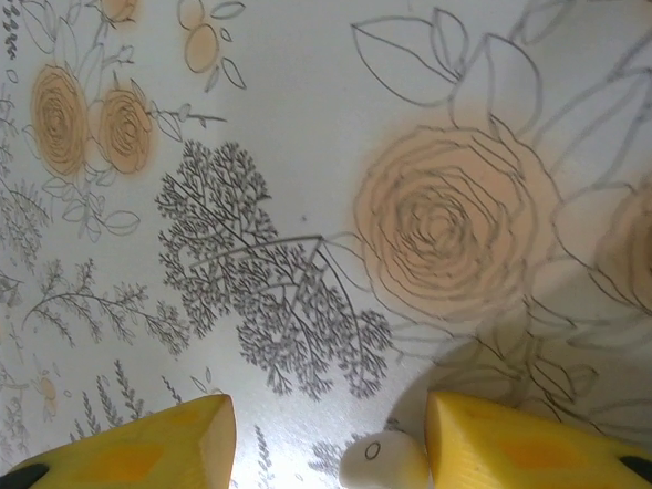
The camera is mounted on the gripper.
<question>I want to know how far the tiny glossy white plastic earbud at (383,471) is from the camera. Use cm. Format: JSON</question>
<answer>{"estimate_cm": 9.3}</answer>
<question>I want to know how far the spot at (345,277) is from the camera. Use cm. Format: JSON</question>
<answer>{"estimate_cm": 10.1}</answer>
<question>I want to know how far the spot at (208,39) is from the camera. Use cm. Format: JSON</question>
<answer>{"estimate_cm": 11.1}</answer>
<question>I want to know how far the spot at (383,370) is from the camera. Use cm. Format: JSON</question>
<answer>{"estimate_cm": 10.0}</answer>
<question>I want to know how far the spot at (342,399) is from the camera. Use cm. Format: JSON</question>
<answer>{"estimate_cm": 10.8}</answer>
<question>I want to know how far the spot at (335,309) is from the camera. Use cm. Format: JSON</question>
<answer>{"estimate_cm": 10.4}</answer>
